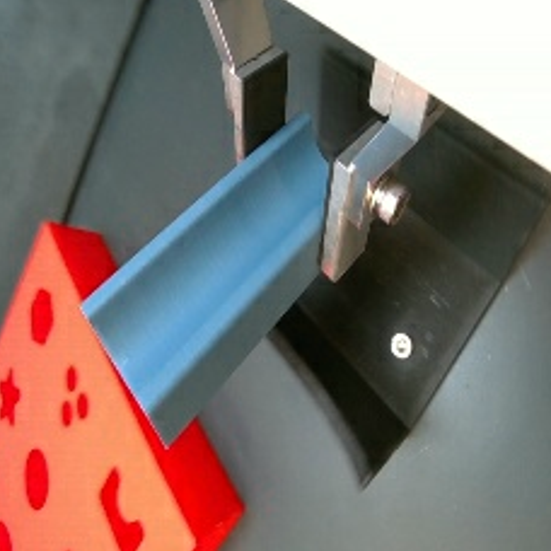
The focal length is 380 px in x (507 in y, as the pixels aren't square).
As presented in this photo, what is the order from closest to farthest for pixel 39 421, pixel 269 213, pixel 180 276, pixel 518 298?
pixel 180 276
pixel 269 213
pixel 518 298
pixel 39 421

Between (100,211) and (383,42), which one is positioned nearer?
(383,42)

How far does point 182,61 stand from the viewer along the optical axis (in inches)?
12.14

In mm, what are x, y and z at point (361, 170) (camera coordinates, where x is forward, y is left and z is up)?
(113, -26, 23)

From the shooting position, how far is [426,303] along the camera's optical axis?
19.4 cm

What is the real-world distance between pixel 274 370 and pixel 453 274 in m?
0.116

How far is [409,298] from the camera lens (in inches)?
7.81

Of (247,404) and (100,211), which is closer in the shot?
(247,404)

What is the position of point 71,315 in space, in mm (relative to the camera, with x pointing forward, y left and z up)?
(279, 152, -22)

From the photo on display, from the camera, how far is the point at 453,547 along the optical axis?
0.610 feet

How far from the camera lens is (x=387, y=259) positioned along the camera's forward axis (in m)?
0.206

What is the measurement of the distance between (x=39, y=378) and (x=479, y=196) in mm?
318

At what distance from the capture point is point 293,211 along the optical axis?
0.150 meters

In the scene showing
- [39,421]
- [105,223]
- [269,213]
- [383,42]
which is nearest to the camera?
[383,42]

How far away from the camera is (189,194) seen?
11.57 inches

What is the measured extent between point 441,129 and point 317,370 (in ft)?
0.323

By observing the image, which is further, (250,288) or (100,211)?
(100,211)

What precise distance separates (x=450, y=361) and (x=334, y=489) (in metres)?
0.087

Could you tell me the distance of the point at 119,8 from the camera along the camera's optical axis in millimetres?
326

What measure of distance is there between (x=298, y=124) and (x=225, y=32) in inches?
1.74

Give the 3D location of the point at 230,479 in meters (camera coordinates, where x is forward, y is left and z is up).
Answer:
(0.256, 0.031, -0.105)

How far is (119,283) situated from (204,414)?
0.176 metres

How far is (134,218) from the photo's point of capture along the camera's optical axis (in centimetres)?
32.5
